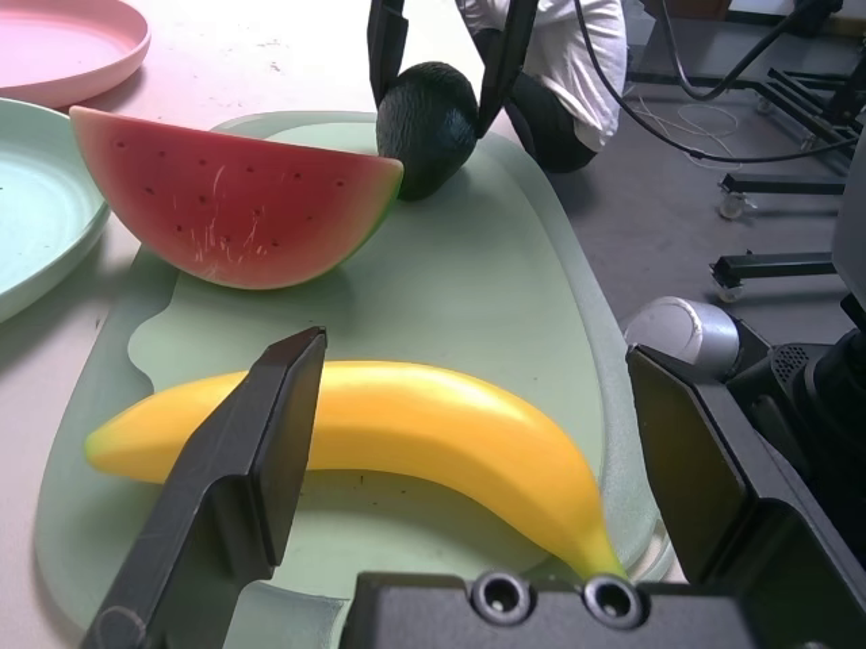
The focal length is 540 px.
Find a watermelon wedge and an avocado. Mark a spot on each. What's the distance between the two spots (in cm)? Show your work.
Watermelon wedge: at (245, 212), depth ≈ 19.6 cm
Avocado: at (428, 108), depth ≈ 27.9 cm
Difference in the image plane ≈ 9.8 cm
Depth difference = 27.9 - 19.6 = 8.3 cm
Total distance = sqrt(difference in the image plane^2 + depth difference^2) = sqrt(9.8^2 + 8.3^2) = 12.8 cm
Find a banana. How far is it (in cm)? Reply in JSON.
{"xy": [435, 425], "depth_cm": 15.3}
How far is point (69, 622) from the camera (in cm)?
14.5
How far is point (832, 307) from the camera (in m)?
1.396
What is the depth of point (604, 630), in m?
0.056
